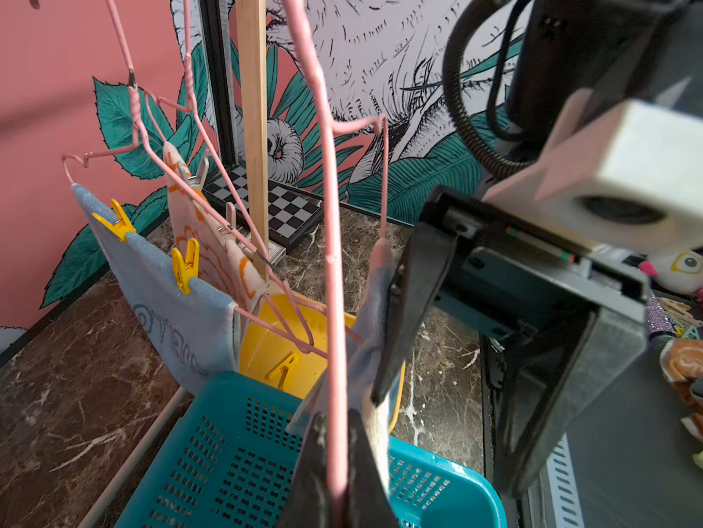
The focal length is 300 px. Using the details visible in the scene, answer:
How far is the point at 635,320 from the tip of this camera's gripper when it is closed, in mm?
124

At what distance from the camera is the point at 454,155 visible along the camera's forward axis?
0.705 metres

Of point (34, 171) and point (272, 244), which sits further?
point (272, 244)

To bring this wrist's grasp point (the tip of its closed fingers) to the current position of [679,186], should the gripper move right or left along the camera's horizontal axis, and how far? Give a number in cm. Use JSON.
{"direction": "right", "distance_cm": 7.7}

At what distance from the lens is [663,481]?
487mm

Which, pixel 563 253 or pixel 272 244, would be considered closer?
pixel 563 253

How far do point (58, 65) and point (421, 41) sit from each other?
0.618 metres

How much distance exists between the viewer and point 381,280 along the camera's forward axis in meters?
0.145

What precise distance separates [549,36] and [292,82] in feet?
2.273

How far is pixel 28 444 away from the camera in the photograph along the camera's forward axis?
0.351m

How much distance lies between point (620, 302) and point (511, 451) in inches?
2.82

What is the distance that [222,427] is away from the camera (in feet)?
1.221

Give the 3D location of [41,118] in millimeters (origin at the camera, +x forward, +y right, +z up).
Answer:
(396, -459, 202)

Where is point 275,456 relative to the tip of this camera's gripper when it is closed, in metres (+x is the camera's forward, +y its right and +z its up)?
(0.301, -0.096, -0.194)

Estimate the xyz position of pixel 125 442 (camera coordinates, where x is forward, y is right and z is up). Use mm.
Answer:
(374, -299, -221)

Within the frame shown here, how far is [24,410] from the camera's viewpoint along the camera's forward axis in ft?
1.213

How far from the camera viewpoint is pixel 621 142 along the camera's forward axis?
0.233 feet

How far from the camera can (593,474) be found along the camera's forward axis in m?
0.475

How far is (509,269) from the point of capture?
13.7 centimetres

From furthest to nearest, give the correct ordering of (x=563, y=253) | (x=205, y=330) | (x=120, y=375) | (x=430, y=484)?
1. (x=120, y=375)
2. (x=430, y=484)
3. (x=205, y=330)
4. (x=563, y=253)

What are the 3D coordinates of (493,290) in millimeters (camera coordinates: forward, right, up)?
(158, 72, -12)

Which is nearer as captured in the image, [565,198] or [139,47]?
[565,198]

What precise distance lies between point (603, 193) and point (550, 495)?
1.752 feet

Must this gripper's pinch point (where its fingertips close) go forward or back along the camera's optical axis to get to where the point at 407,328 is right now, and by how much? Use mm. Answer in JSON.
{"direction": "forward", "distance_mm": 33}

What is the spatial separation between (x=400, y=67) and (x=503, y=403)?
657mm

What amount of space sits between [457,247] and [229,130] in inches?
33.06

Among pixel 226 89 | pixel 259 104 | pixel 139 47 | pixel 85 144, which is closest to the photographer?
pixel 259 104
